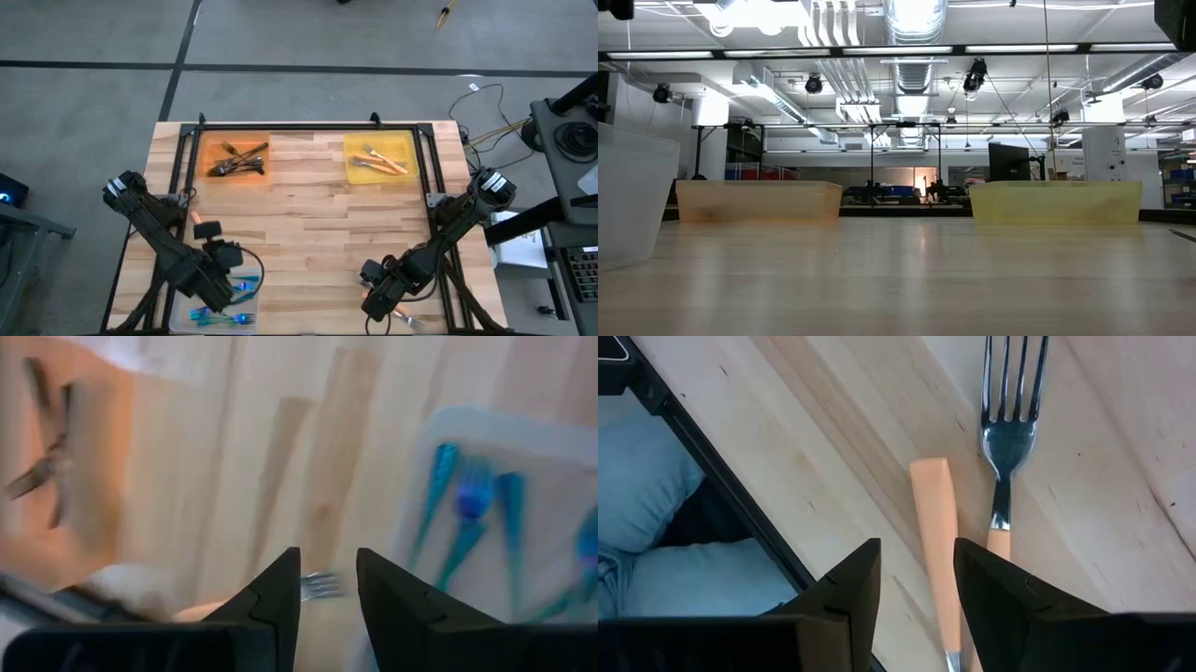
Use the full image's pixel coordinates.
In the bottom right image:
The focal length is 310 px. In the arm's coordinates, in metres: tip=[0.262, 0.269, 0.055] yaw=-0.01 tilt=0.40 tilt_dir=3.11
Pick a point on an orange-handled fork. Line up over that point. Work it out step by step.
Orange-handled fork: pixel (1001, 476)
Going straight down, the gripper lands at: (955, 510)
Error right in the picture ≈ 0.019 m
Error up in the picture ≈ 0.018 m
Picture right, in the arm's axes = (cos(yaw), sin(yaw)) = (cos(-0.01), sin(-0.01)) = (1.000, -0.010)
Picture up, in the arm's axes = (-sin(yaw), cos(yaw)) = (0.010, 1.000)
Move = error right × picture right + error up × picture up = 0.019 × (1.000, -0.010) + 0.018 × (0.010, 1.000) = (0.019, 0.018) m
Target = tip + move = (0.262, 0.269) + (0.019, 0.018) = (0.281, 0.287) m
Length of the move = √(0.019² + 0.018²) = 0.026 m
Lined up already (within 0.02 m)? 0.026 ≥ 0.02, so no
